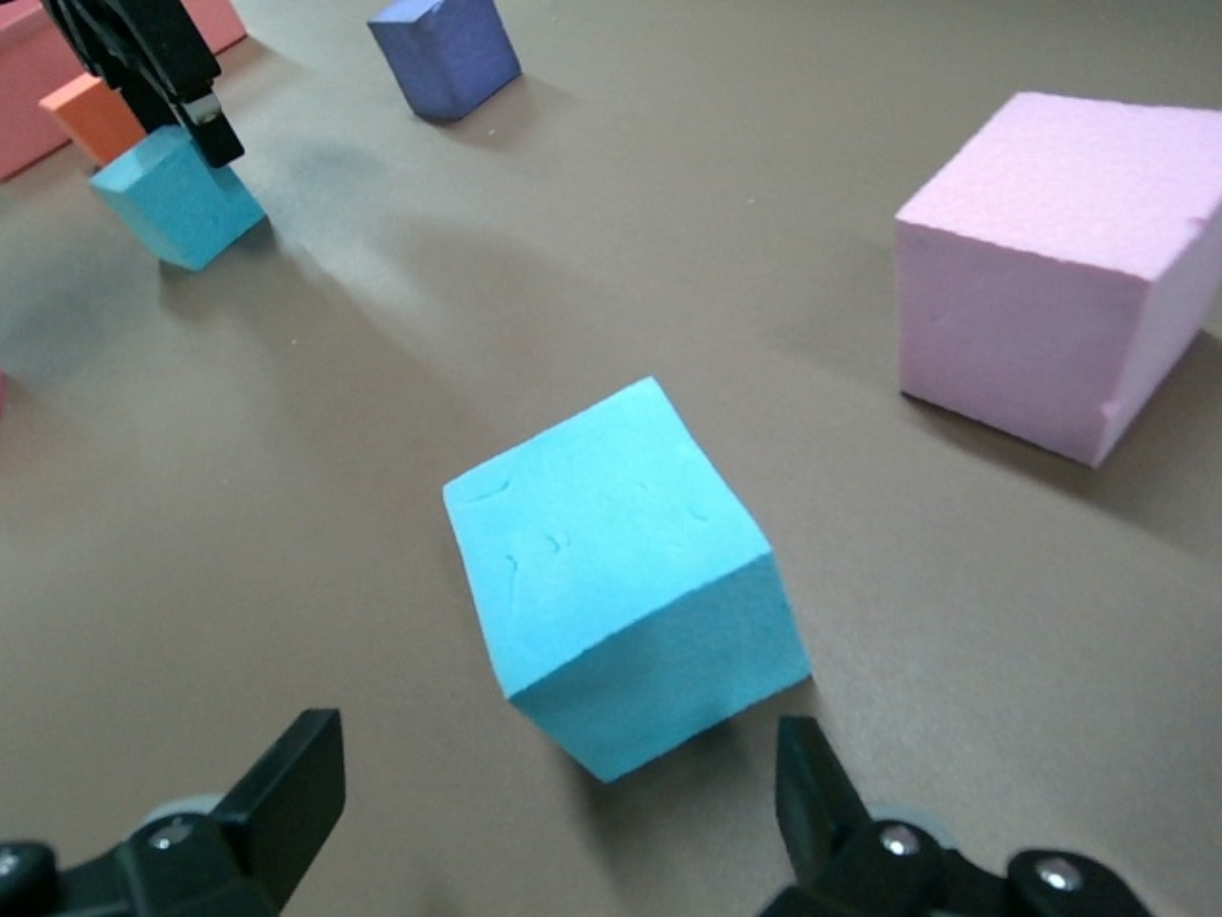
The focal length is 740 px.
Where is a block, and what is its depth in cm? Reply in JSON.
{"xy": [625, 581], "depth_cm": 15.0}
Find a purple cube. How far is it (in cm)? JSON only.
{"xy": [447, 48], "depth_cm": 46.2}
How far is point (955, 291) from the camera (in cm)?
19.4
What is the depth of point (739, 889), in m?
0.17
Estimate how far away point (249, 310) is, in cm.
42.0
